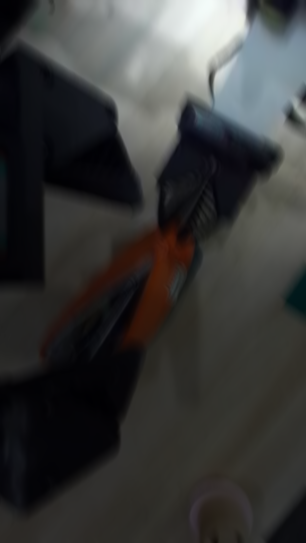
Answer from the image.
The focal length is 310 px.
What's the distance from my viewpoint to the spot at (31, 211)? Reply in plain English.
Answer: The depth of the spot at (31, 211) is 9.8 cm.
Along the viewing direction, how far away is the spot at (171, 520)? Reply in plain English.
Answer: Along the camera's viewing axis, the spot at (171, 520) is 40.5 cm out.
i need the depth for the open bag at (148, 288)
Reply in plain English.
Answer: The camera depth at the open bag at (148, 288) is 32.9 cm.
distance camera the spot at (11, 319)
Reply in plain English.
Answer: The distance from the camera to the spot at (11, 319) is 42.2 cm.
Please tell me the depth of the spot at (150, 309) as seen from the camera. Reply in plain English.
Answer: Relative to the camera, the spot at (150, 309) sits at a depth of 33.4 cm.
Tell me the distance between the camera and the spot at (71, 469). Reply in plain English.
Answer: The camera depth at the spot at (71, 469) is 11.7 cm.
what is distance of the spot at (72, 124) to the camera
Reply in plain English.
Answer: From where the picture was taken, the spot at (72, 124) is about 12.0 cm away.
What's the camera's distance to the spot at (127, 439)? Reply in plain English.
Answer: The spot at (127, 439) has a depth from the camera of 41.0 cm.
